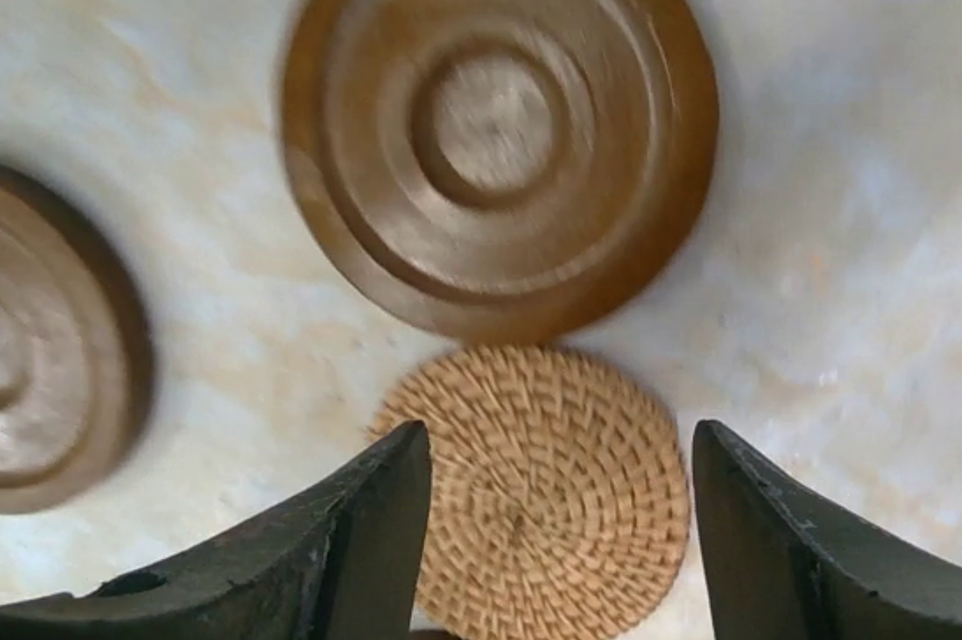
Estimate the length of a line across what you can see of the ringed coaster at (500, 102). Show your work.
Real size ≈ 10.8 cm
Edges: (282, 123), (716, 123)
Size in pixels = 716 - 282 = 434 px
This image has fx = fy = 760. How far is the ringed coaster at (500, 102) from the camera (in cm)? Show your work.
Depth = focal length * real size / size in pixels = 760 * 10.8 / 434 = 18.9 cm
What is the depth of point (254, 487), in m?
0.23
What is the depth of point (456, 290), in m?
0.20
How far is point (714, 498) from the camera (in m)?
0.13
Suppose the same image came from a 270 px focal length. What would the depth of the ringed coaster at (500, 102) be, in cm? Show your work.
Depth = focal length * real size / size in pixels = 270 * 10.8 / 434 = 6.7 cm
